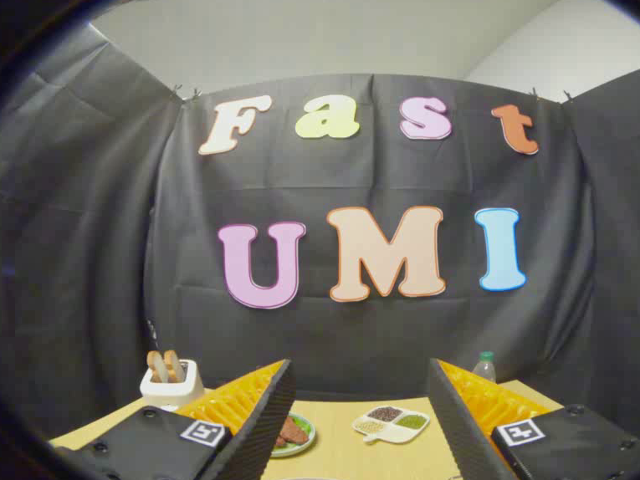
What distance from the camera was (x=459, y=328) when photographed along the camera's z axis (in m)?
0.73

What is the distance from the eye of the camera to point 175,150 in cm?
100.4

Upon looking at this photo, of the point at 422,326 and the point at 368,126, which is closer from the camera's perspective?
the point at 422,326

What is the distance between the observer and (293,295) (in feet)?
2.73

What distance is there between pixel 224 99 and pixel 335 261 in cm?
96.6

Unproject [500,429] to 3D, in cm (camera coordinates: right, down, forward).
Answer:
(5.4, 6.9, 5.1)

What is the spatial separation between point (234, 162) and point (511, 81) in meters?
1.65

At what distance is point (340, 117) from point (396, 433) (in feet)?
3.71

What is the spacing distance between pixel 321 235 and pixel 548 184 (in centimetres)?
86.5

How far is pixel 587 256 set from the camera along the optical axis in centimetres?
62.5

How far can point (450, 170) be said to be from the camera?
2.694 feet

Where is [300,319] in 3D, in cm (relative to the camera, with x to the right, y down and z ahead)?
(-6.6, 28.0, 81.5)

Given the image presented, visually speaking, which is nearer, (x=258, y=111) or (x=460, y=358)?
(x=460, y=358)

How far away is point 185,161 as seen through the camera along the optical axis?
981 mm

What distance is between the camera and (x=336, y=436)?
0.48 m

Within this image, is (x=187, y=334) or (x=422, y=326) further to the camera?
(x=187, y=334)

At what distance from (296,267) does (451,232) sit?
50.1cm

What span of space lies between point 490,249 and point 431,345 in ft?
1.33

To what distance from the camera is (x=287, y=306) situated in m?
0.83

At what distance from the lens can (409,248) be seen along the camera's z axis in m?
0.80

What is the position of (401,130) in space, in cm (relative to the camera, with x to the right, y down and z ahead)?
(27.2, -45.6, 87.3)
